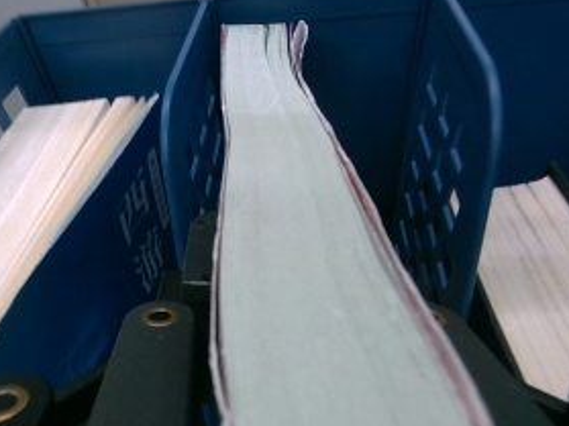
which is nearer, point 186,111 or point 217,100 Point 186,111
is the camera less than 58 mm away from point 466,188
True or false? False
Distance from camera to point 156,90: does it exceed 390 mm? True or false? False
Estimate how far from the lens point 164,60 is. 185 mm
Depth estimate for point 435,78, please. 163 mm
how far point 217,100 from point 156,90 35 mm
